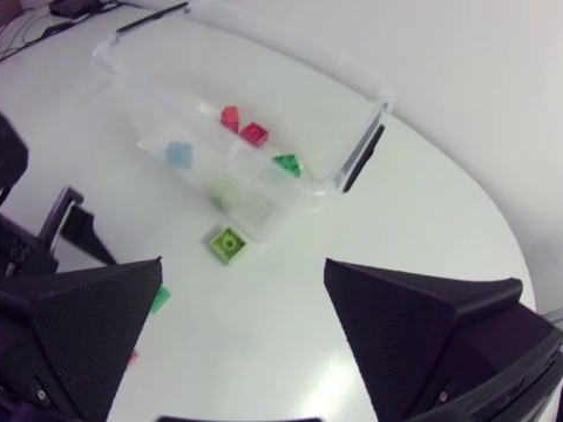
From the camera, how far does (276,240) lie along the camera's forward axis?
0.336 m

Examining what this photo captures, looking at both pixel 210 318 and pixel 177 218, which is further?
pixel 177 218

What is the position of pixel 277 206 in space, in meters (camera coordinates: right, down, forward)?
(-0.003, -0.003, 0.221)

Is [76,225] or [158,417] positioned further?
[158,417]

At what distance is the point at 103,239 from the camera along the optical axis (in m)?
0.281

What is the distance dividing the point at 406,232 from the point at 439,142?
0.904ft

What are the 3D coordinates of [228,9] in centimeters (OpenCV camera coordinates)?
(-6.0, -26.0, 26.8)

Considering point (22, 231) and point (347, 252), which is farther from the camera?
point (347, 252)

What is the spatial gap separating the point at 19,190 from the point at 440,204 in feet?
2.383

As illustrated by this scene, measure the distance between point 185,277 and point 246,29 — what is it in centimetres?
31.6

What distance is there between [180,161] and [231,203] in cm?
8.1

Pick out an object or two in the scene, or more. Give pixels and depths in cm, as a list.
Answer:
- container [285,49]: 27.7 cm

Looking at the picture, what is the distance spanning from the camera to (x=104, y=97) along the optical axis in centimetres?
37.6

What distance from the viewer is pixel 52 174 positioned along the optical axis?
0.962 ft

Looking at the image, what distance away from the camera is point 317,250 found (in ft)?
1.125

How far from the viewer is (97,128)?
1.134 ft

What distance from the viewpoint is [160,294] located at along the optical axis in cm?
25.5

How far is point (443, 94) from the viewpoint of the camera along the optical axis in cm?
42.6
